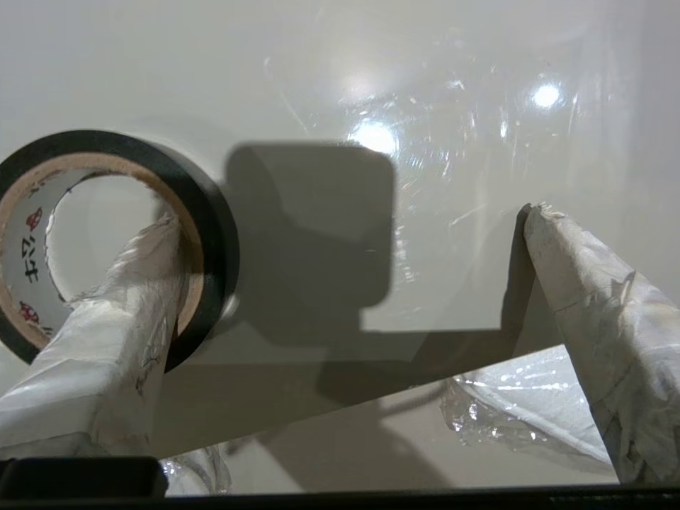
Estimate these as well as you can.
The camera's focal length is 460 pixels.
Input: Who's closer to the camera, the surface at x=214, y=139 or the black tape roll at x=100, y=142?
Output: the black tape roll at x=100, y=142
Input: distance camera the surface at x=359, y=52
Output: 16.4 cm
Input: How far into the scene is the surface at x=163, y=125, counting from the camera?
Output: 16.6 cm
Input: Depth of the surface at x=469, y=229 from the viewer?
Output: 17.4 cm
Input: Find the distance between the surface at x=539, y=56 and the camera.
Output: 16.4 cm
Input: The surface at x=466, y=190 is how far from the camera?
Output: 17.2 cm
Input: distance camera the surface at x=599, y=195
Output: 17.1 cm
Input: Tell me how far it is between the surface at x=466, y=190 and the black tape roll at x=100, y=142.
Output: 12.9 cm
